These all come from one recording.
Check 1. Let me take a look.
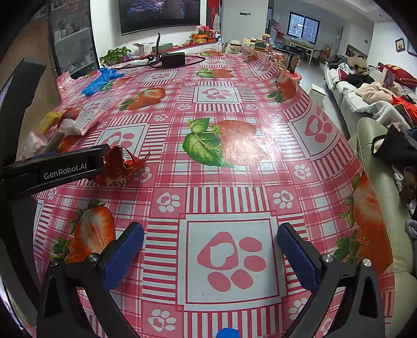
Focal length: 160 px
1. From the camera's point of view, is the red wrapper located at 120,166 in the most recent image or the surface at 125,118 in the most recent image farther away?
surface at 125,118 in the most recent image
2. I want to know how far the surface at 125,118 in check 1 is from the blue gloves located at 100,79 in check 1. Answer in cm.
27.8
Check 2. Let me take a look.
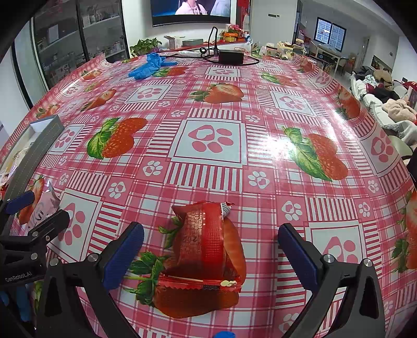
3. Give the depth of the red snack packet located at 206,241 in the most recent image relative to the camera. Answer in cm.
8.0
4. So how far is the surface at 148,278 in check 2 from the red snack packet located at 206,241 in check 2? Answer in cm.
5.6
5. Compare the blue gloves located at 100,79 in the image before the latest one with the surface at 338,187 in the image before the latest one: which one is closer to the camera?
surface at 338,187 in the image before the latest one
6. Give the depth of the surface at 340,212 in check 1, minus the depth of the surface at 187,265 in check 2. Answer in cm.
2.8
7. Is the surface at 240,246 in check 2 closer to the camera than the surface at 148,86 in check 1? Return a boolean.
true
